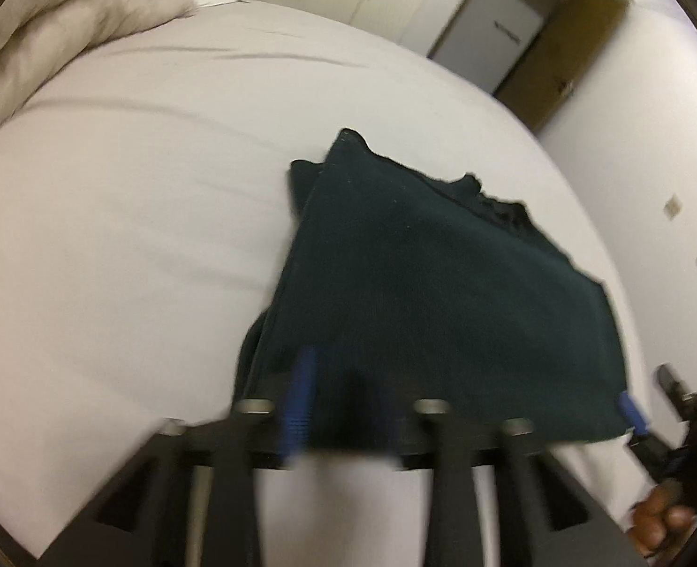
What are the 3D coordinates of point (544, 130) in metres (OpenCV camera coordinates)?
(1.615, -1.246, 1.707)

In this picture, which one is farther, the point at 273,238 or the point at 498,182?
the point at 498,182

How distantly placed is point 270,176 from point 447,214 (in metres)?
0.154

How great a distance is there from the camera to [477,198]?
0.290m

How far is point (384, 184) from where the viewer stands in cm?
22.3

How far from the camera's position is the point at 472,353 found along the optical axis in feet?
0.569

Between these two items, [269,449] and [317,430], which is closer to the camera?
[269,449]

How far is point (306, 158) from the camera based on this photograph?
0.782 ft

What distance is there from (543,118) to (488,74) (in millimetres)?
1294

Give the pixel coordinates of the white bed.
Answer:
[116,256]

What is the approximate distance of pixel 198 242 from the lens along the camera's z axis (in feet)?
0.531

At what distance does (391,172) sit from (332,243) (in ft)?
0.360

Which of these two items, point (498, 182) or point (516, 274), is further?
point (498, 182)

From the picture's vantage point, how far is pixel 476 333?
18.2 cm

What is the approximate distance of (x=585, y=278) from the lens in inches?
12.61

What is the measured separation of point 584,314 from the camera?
0.868 feet

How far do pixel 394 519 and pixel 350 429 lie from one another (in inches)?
2.46

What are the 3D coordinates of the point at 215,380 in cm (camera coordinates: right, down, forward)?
(-6.5, 4.8, 12.6)
